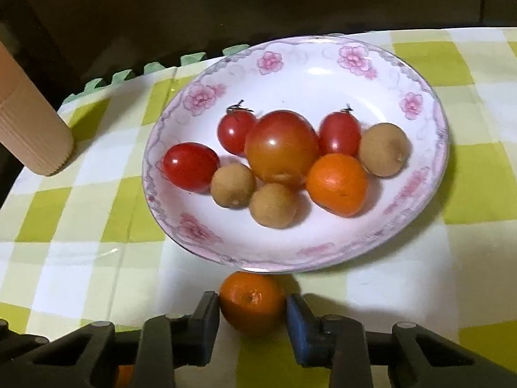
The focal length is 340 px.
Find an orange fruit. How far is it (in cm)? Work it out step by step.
Location: (251, 299)
Edge pixels: (248, 334), (255, 273)
Size in the image = sqrt((255 - 248)**2 + (334 - 273)**2) = 61 px
Physical size ~ 2.6 cm
Distance from the camera = focal length * physical size / size in the image = 340 * 2.6 / 61 = 14.5 cm
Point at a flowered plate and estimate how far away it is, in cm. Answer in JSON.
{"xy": [314, 77], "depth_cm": 22.9}
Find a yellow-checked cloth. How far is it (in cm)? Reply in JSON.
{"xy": [504, 264], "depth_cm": 14.0}
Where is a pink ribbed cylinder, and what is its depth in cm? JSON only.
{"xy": [26, 131], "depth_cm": 23.6}
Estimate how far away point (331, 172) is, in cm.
15.8
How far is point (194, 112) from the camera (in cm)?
23.1
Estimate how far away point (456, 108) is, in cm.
19.3
